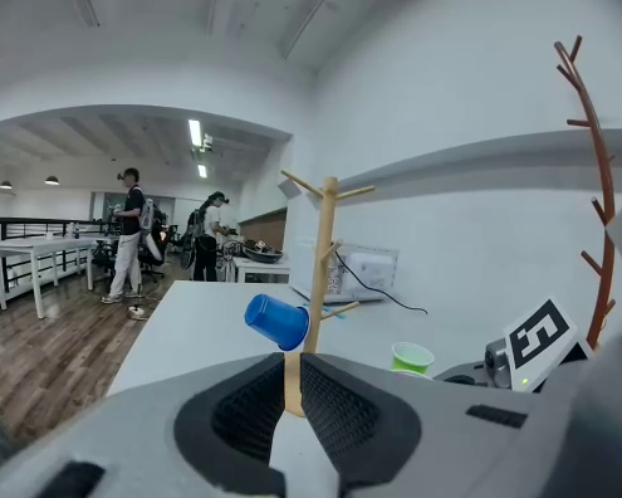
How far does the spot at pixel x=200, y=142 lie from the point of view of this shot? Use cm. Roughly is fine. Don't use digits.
Three hundred twenty-five centimetres.

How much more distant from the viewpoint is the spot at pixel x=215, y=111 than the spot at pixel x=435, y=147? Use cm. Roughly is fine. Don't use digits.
Seventy-five centimetres.

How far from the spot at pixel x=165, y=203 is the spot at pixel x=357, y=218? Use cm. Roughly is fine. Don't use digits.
Five hundred sixty-one centimetres.

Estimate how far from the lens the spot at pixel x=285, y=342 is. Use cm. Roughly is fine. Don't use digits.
Twenty-five centimetres.

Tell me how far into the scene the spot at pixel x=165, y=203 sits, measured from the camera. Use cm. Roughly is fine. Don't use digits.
Four hundred fifty-four centimetres.

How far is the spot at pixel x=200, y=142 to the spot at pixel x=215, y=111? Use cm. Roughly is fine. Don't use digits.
Two hundred thirty-one centimetres.

